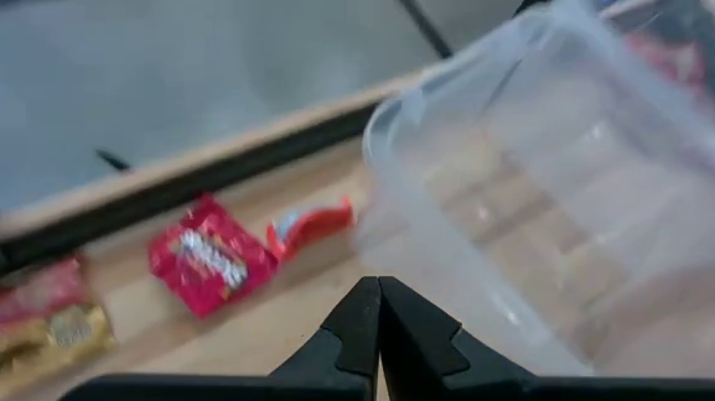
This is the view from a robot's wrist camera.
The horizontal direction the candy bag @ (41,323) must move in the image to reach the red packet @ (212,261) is right.
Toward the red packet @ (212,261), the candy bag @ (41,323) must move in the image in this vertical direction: up.
